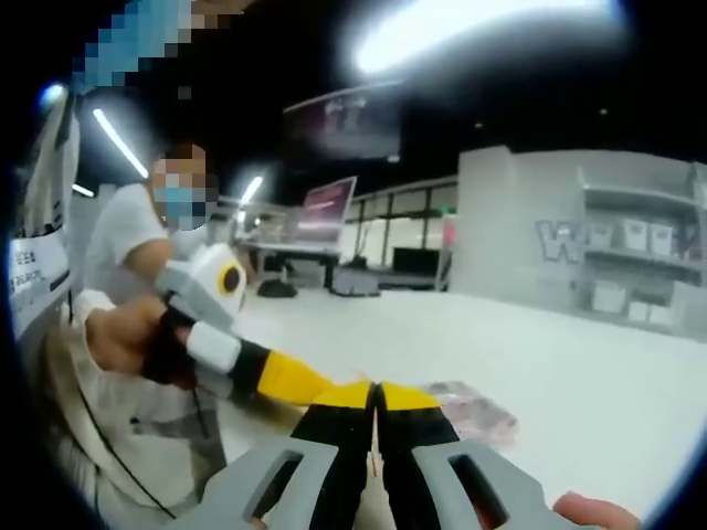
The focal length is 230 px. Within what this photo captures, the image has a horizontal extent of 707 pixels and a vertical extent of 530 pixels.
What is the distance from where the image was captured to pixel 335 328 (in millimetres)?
372

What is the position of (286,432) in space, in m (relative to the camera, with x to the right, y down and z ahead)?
(-0.052, 0.101, 0.117)

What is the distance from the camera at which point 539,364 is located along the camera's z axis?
10.45 inches

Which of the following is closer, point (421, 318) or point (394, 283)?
point (421, 318)

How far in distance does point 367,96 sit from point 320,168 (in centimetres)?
34.4

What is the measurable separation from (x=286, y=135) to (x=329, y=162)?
0.302 meters

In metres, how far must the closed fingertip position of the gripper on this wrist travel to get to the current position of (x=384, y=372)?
0.122

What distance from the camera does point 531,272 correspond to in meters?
2.804

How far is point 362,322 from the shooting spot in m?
0.430

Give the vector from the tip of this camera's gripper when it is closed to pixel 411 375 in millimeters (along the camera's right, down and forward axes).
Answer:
(36, 57, 108)

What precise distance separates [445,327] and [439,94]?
10.408 feet

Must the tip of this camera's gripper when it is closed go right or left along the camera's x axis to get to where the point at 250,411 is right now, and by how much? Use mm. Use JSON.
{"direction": "left", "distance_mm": 94}

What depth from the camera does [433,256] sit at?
12.980 feet

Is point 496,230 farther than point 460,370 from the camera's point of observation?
Yes

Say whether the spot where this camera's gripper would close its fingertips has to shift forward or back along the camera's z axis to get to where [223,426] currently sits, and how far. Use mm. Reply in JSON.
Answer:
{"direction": "back", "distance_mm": 24}

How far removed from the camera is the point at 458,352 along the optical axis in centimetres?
32.1

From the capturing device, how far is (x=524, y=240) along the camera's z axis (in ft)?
9.538

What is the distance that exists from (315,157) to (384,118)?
30.0 cm

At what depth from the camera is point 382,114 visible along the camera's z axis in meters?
0.690

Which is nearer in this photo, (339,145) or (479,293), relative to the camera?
(339,145)

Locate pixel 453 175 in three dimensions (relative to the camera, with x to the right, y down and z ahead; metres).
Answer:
(1.616, -1.871, 3.985)

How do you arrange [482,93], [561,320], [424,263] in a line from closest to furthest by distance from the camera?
[561,320] → [482,93] → [424,263]

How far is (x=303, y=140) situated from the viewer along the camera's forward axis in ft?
2.698

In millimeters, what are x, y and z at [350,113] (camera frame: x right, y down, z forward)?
(-68, -609, 739)

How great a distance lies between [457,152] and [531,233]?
2023 millimetres

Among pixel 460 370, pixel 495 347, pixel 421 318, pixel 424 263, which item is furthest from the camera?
pixel 424 263

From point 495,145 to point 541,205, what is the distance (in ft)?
4.140
